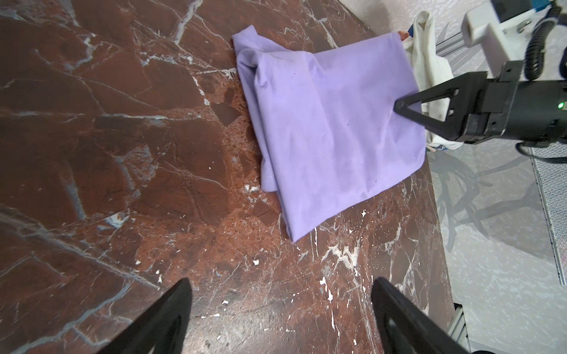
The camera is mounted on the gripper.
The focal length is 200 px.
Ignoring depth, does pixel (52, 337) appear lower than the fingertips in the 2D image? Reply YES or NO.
YES
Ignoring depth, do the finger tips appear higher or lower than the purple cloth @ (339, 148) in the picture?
lower
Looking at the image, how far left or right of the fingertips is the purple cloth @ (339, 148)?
3 inches to the right
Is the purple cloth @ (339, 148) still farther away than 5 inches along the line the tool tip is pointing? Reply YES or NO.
YES
